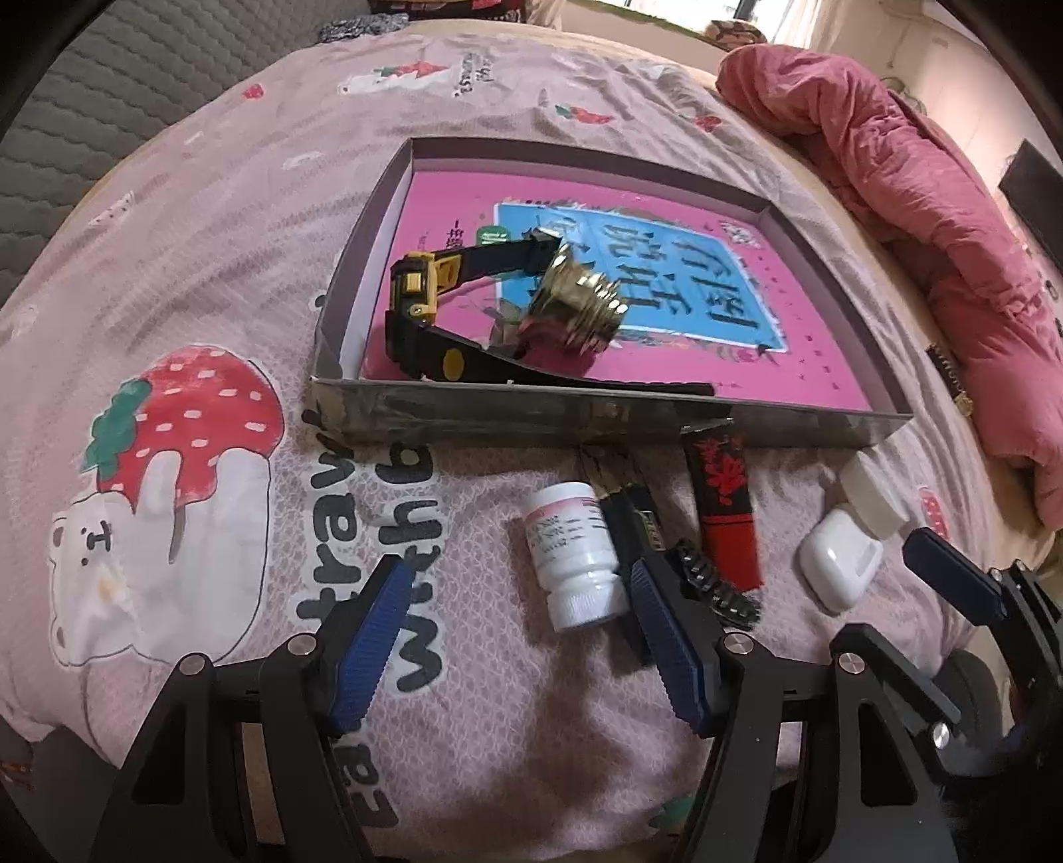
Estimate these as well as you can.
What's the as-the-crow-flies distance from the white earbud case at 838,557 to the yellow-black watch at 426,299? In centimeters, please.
Estimated: 20.3 centimeters.
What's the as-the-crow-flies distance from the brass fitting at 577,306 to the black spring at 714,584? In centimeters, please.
Estimated: 11.1 centimeters.
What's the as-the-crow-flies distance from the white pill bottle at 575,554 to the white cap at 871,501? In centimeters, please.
Estimated: 15.8 centimeters.
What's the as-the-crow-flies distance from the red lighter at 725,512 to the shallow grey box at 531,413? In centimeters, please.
Estimated: 7.8 centimeters.
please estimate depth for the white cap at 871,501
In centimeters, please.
About 14.8 centimeters from the camera.
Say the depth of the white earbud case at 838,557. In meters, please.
Estimated at 0.144 meters.
